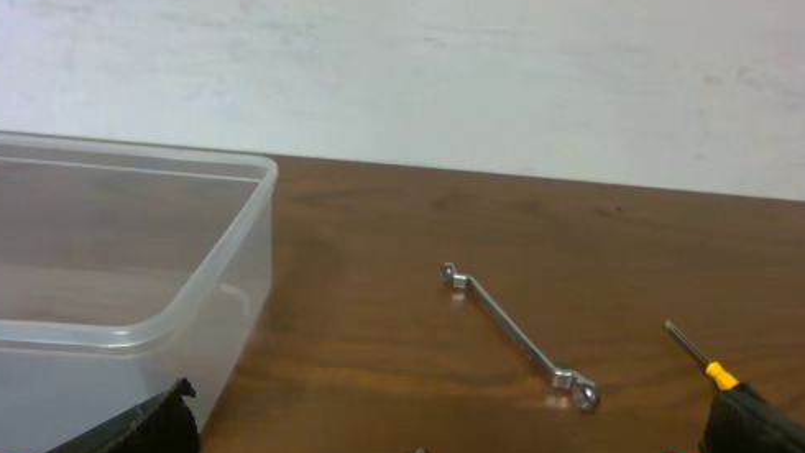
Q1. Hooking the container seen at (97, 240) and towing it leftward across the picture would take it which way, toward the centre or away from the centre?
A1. away from the centre

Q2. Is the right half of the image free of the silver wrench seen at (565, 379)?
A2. no

